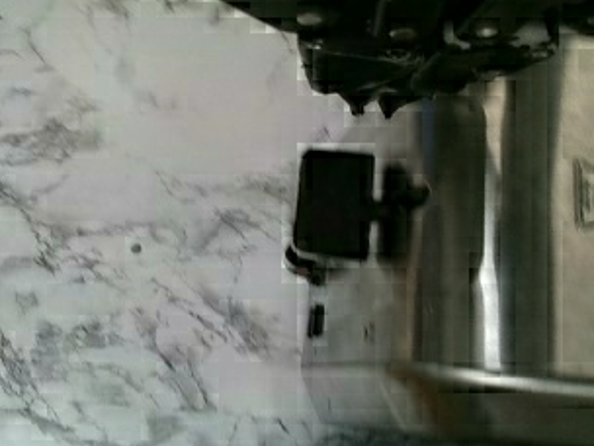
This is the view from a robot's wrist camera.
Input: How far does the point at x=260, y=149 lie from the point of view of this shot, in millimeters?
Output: 370 millimeters
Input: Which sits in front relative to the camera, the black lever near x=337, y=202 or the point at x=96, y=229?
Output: The black lever near x=337, y=202
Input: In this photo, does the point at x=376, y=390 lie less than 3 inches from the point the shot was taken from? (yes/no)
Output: No
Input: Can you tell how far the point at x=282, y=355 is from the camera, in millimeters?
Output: 343 millimeters
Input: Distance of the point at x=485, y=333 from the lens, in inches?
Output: 6.9 inches
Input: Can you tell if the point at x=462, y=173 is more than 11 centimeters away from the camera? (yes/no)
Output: Yes
